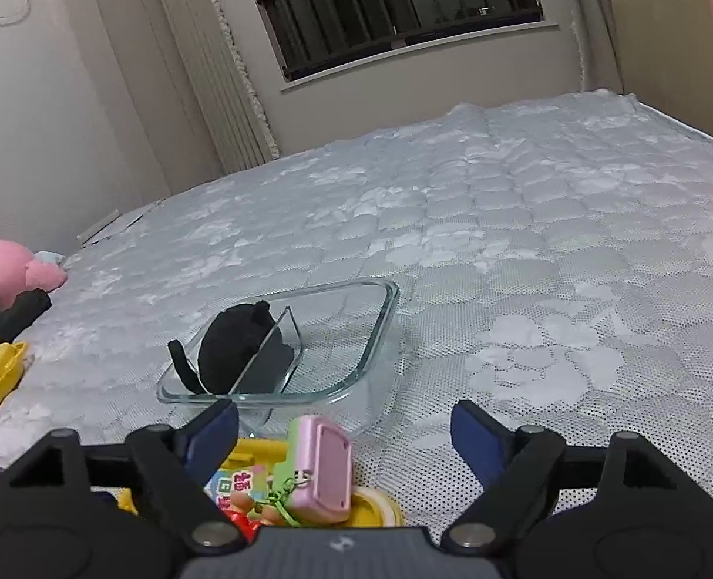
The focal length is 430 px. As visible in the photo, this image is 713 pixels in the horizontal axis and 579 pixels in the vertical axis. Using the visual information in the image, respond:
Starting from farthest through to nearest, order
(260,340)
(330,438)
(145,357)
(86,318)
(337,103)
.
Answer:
(337,103) > (86,318) > (145,357) > (260,340) > (330,438)

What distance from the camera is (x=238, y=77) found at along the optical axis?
2080mm

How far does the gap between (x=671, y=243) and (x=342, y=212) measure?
19.73 inches

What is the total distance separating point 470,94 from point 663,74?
4.181 ft

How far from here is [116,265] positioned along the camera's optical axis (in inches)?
37.67

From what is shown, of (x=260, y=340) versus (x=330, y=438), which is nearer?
(x=330, y=438)

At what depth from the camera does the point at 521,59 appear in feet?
5.807

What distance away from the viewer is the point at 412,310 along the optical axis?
403mm

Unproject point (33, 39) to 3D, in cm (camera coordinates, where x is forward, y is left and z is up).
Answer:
(121.6, 132.6, 106.4)

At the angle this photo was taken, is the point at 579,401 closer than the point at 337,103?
Yes

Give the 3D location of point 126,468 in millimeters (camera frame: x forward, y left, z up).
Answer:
(76, 47, -37)

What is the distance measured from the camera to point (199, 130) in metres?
2.208

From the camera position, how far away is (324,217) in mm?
720

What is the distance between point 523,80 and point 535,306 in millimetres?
1895

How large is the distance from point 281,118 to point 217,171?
0.469 metres

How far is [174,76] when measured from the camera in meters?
2.035

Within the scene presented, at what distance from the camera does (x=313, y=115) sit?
2.178m

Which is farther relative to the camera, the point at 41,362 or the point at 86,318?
the point at 86,318

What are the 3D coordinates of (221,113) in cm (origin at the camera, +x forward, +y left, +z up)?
(218.3, 73.2, 97.2)

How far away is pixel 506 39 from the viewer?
174.8cm

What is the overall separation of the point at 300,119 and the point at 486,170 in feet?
5.738

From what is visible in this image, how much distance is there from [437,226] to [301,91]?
6.224 ft

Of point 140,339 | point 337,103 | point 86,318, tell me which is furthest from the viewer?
point 337,103
